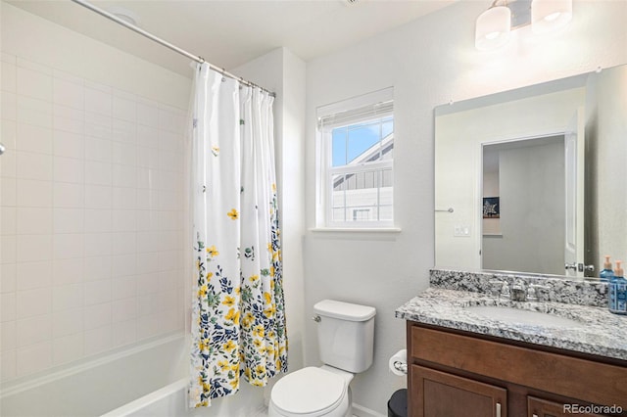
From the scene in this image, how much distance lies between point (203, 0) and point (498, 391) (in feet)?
7.45

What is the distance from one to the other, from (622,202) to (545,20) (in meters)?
0.87

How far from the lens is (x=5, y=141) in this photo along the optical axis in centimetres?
170

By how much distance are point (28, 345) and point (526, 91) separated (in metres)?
3.02

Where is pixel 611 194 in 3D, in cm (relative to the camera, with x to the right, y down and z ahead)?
(128, -6, 130)

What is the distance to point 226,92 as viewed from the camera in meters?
1.79

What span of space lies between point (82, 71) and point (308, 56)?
1.53 m

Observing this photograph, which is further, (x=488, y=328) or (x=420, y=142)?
(x=420, y=142)

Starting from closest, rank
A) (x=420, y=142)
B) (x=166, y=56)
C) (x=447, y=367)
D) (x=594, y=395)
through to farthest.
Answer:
1. (x=594, y=395)
2. (x=447, y=367)
3. (x=420, y=142)
4. (x=166, y=56)

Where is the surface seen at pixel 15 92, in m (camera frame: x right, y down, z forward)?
(-1.72, -0.67, 1.74)

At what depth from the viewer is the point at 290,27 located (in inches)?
75.1

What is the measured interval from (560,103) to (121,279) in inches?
111

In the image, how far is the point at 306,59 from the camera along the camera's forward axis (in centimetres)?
228

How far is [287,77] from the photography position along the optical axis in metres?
2.16

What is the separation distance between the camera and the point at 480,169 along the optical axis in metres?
1.61

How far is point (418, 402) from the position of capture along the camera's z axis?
4.03ft

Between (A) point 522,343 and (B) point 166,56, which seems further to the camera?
(B) point 166,56

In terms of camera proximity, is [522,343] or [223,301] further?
[223,301]

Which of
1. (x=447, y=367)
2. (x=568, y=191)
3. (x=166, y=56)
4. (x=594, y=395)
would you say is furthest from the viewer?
(x=166, y=56)

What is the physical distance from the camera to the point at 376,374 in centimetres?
191

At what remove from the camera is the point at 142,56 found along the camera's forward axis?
2279 mm

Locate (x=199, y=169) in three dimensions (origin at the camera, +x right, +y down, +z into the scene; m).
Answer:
(-0.61, -0.21, 1.63)

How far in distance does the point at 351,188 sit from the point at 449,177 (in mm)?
704
